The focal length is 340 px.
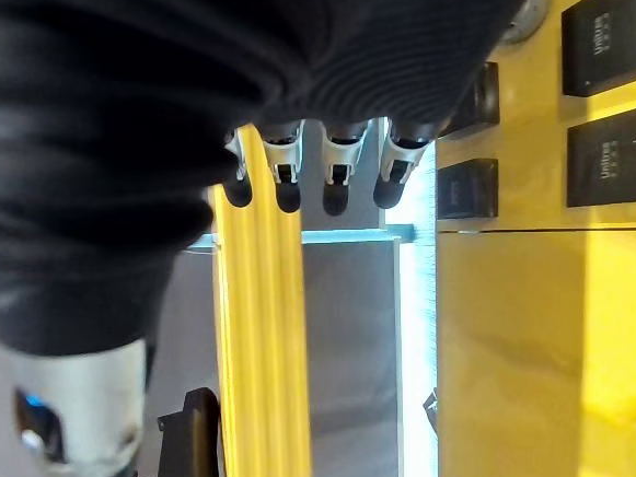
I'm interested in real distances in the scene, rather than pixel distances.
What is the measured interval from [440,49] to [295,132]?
79mm

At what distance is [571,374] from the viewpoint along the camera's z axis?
19.82 inches

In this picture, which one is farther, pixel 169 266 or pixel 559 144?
pixel 559 144

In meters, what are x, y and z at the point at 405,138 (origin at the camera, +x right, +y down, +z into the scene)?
(0.037, -0.043, 0.154)

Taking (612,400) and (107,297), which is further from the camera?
(612,400)

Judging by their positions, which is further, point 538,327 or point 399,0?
point 538,327

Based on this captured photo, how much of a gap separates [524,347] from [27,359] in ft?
2.15

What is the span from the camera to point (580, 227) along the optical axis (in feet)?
1.59

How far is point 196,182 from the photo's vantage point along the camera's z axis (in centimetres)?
7.3

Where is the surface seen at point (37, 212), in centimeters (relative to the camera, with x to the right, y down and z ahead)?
(-5.0, -0.5, 5.9)

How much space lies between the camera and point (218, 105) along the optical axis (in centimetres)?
6.7

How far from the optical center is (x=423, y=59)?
100mm

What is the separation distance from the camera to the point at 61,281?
0.209 ft

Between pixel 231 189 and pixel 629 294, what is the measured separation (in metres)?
0.49

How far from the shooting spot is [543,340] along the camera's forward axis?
54.3 centimetres

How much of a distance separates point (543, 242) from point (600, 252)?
3.06 inches

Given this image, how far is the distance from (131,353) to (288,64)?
75 mm

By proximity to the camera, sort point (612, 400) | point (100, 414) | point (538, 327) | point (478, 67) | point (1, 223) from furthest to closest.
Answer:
point (538, 327), point (612, 400), point (478, 67), point (100, 414), point (1, 223)

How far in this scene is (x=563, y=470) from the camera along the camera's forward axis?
0.51 m

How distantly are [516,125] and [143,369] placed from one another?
616 millimetres

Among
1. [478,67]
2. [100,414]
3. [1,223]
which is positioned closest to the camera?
[1,223]

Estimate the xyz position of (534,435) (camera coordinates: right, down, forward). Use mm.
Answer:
(338, 310, 556)

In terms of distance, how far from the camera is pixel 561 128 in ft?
1.63
